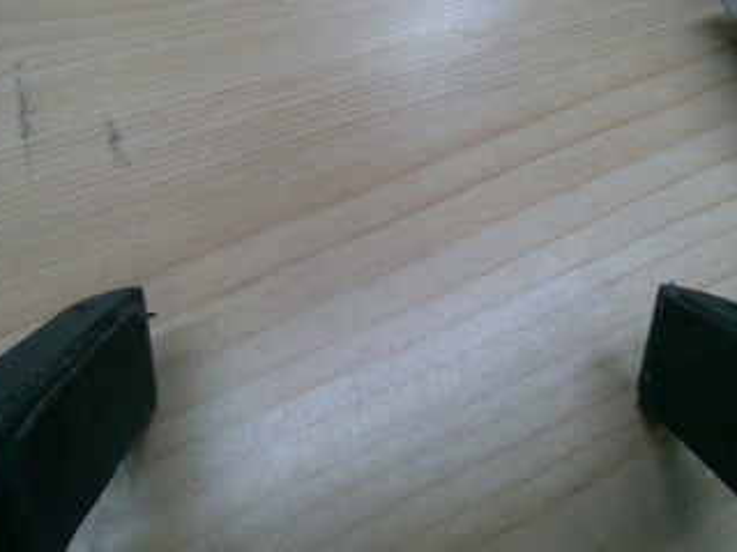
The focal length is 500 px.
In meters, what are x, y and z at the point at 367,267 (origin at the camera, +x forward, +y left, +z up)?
(0.108, 0.000, 0.002)

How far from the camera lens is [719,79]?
13.6cm

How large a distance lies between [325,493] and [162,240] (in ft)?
0.211

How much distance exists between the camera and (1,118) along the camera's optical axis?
12.3 centimetres

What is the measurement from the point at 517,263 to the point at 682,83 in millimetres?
74

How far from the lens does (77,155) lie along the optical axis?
119 mm

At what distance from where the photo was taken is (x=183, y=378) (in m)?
0.096

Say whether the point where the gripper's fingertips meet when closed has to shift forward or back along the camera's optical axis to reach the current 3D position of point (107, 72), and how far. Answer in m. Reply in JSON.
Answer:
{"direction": "forward", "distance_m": 0.018}

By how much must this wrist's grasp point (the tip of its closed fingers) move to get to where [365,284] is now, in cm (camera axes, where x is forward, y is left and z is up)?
(-0.6, 0.5, 0.5)

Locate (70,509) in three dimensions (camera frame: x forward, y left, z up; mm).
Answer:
(63, 39, -31)

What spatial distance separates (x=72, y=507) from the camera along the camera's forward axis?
6.4 cm

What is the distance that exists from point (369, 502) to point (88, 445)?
0.156 ft

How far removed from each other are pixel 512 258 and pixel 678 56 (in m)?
0.082

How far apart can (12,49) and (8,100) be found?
20mm

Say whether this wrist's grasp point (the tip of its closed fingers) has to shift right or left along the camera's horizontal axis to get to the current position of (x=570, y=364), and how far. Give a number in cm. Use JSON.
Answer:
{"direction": "right", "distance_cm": 3.5}

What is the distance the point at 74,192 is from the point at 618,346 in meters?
0.125

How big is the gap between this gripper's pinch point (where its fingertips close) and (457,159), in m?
0.039

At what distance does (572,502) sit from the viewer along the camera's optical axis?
0.294 feet

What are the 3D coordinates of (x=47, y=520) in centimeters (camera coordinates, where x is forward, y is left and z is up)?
(5.9, 3.9, -3.0)

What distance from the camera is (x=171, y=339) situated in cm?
10.0

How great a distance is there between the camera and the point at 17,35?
0.136 meters

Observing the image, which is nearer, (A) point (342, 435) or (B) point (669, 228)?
(A) point (342, 435)

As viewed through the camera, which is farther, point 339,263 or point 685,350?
point 339,263

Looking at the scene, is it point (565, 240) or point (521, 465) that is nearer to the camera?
point (521, 465)

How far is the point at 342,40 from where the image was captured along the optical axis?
13.9 centimetres
